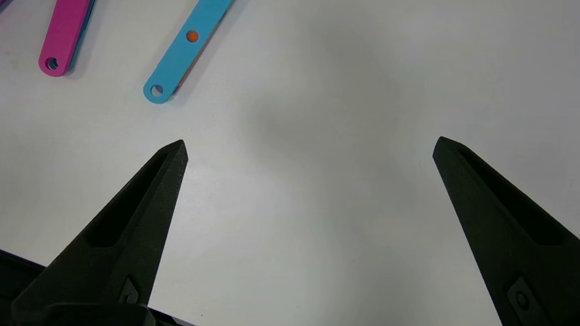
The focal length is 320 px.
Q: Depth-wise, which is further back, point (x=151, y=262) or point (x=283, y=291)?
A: point (x=283, y=291)
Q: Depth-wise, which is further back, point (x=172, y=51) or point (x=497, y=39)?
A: point (x=497, y=39)
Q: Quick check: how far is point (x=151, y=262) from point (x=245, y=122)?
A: ~18.7cm
